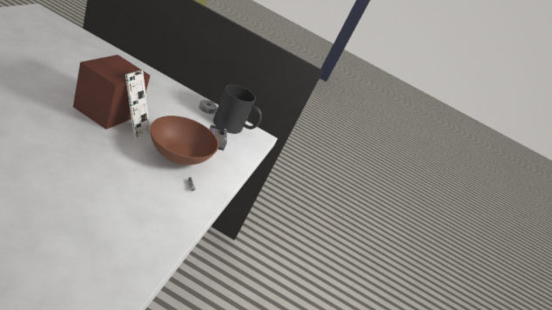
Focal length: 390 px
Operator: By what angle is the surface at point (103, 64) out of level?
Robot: ~0°.
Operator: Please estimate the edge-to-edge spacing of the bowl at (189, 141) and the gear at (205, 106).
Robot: ~14.9 cm.
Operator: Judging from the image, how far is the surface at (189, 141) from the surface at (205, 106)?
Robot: ~18.0 cm.
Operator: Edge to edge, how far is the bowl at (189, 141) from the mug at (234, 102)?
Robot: ~10.4 cm.
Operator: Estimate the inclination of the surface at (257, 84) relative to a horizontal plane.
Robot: ~90°.
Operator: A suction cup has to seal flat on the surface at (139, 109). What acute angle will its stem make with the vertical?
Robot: ~65°.
